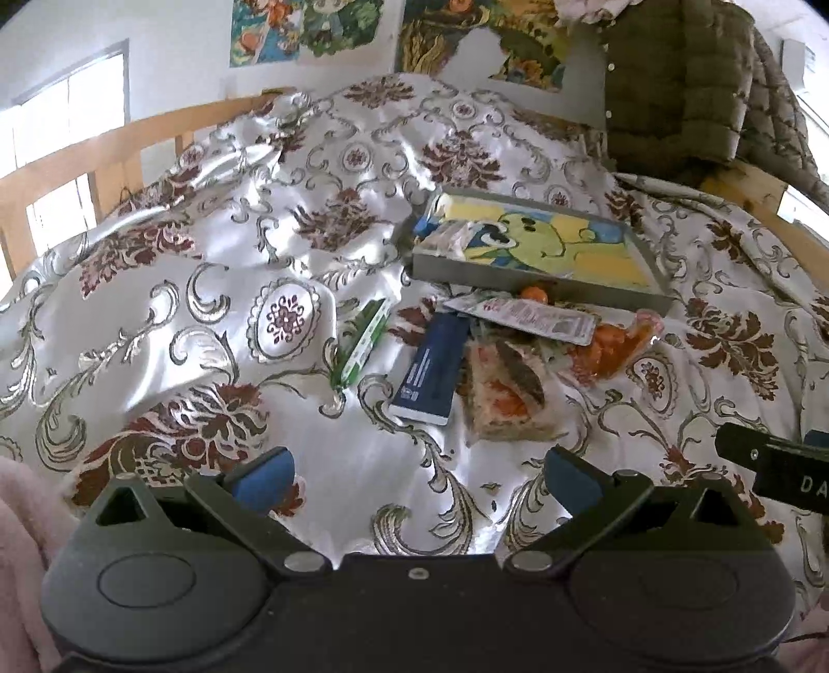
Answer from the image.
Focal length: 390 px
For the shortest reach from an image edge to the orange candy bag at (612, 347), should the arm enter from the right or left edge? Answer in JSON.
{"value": "right"}
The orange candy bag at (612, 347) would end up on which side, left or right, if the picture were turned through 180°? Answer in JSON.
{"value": "left"}
